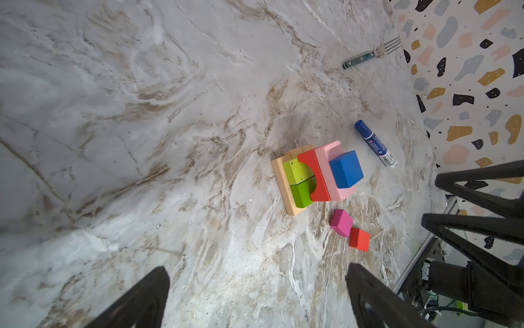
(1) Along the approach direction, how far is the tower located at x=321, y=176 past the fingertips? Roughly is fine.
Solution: 13 cm
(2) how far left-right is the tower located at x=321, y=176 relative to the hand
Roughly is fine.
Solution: 7 cm right
